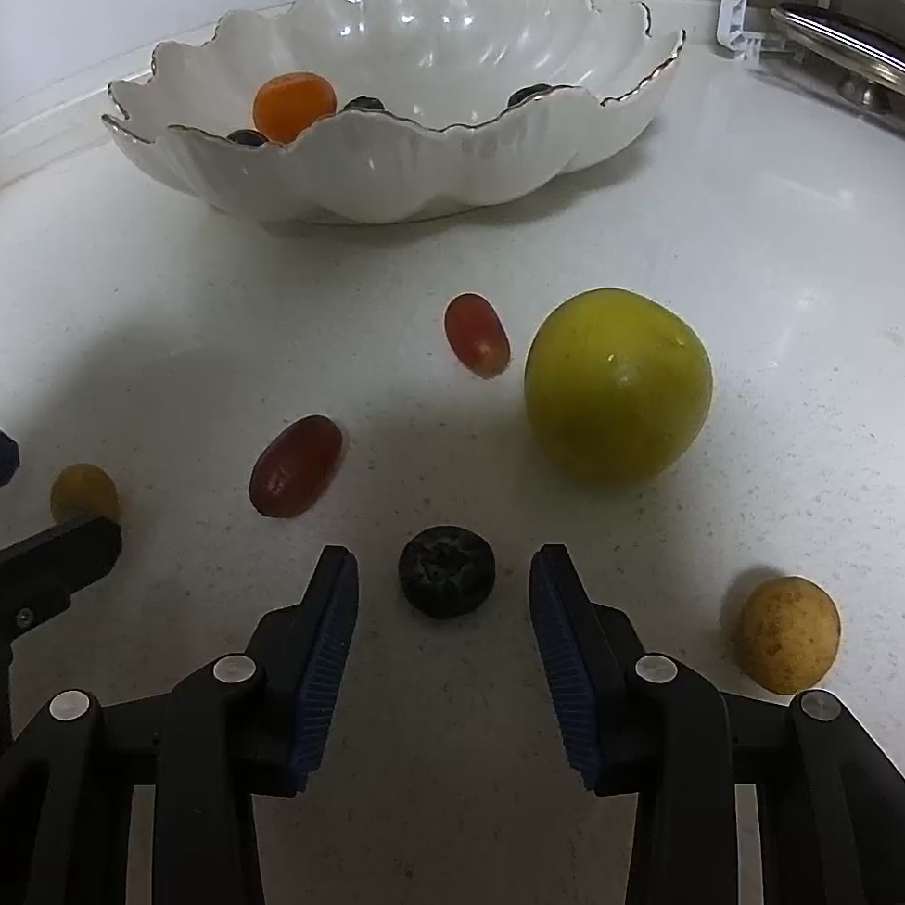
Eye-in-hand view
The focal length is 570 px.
Q: How much jaw opening does the dark blueberry require?
A: 0.9 inches
Q: What's the actual width across the large yellow-green fruit at pixel x=617, y=387?
A: 1.8 inches
Q: How far is the yellow fruit at pixel x=83, y=490 from me, looking through this camera?
A: 5.5 inches
Q: distance between the large yellow-green fruit at pixel x=617, y=387 and the dark blueberry at pixel x=447, y=572?
A: 2.2 inches
